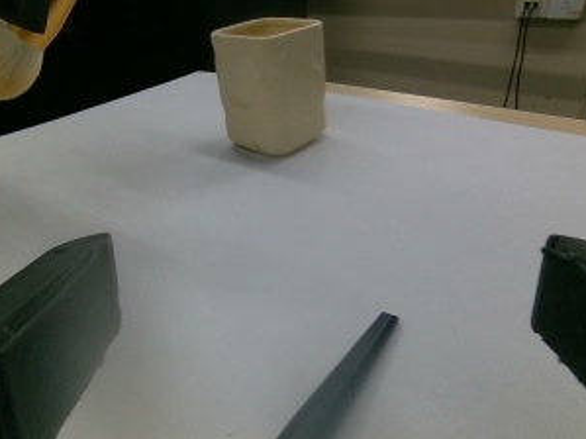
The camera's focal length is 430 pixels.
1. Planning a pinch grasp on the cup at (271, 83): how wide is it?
Approximately 9.5 centimeters.
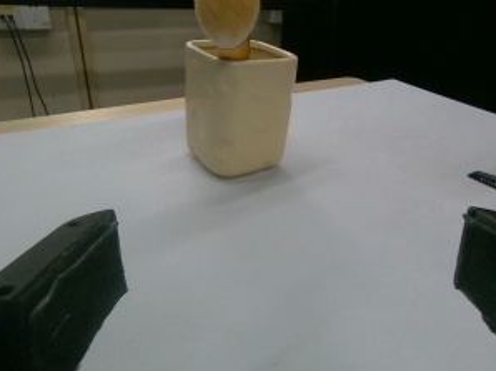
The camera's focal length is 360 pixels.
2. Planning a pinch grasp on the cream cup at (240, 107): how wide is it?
Approximately 9.8 centimeters.
